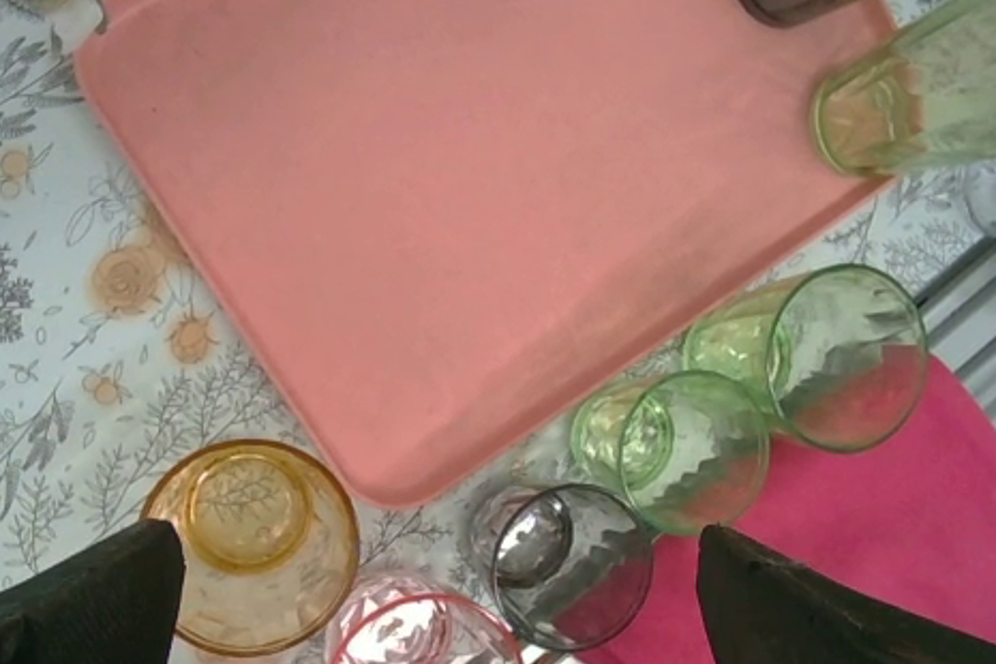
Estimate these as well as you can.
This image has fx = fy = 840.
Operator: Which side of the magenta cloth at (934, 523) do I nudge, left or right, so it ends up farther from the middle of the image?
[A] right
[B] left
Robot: [B]
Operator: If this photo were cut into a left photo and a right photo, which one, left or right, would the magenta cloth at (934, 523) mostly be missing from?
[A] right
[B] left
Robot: [B]
